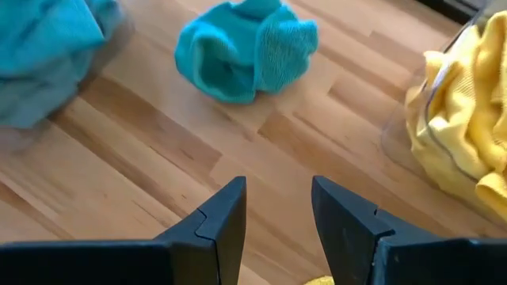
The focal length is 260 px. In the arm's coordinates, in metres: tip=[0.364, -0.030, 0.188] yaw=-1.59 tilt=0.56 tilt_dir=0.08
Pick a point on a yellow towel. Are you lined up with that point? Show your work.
Yellow towel: at (463, 130)
Spot straight below the gripper: (276, 191)
Gap right in the picture ≈ 0.163 m
Gap up in the picture ≈ 0.052 m
Picture right, in the arm's axes = (cos(yaw), sin(yaw)) = (cos(-1.59), sin(-1.59)) = (-0.019, -1.000)
Picture up, in the arm's axes = (-sin(yaw), cos(yaw)) = (1.000, -0.019)
Move = gap right * picture right + gap up * picture up = 0.163 * (-0.019, -1.000) + 0.052 * (1.000, -0.019) = (0.049, -0.164) m
Goal = tip + move = (0.364, -0.030) + (0.049, -0.164) = (0.413, -0.194) m
Length of the move = sqrt(0.049^2 + (-0.164)^2) = 0.171 m
Lined up (within 0.02 m)? 0.171 >= 0.02, so no
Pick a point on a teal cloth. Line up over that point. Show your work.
Teal cloth: at (247, 44)
Spot straight below the gripper: (276, 191)
Gap right in the picture ≈ -0.030 m
Gap up in the picture ≈ 0.154 m
Picture right, in the arm's axes = (cos(yaw), sin(yaw)) = (cos(-1.59), sin(-1.59)) = (-0.019, -1.000)
Picture up, in the arm's axes = (-sin(yaw), cos(yaw)) = (1.000, -0.019)
Move = gap right * picture right + gap up * picture up = -0.030 * (-0.019, -1.000) + 0.154 * (1.000, -0.019) = (0.155, 0.027) m
Goal = tip + move = (0.364, -0.030) + (0.155, 0.027) = (0.519, -0.003) m
Length of the move = sqrt(0.155^2 + 0.027^2) = 0.157 m
Lined up before the move (within 0.02 m)? 0.157 >= 0.02, so no
